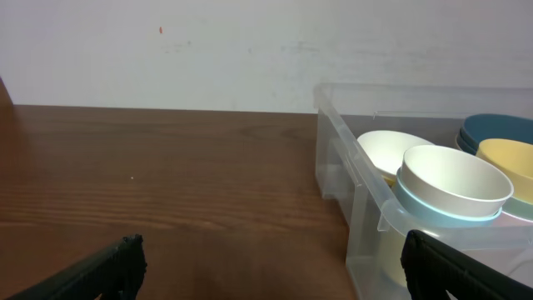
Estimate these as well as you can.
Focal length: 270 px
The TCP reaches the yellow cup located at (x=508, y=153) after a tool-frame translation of 23.8 cm to the right, 4.7 cm down and 16.7 cm forward.
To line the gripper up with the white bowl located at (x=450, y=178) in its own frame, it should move 15.8 cm to the right and 5.1 cm down.
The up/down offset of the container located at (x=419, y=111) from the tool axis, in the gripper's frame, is 5.1 cm down.
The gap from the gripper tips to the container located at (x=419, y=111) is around 39.1 cm.
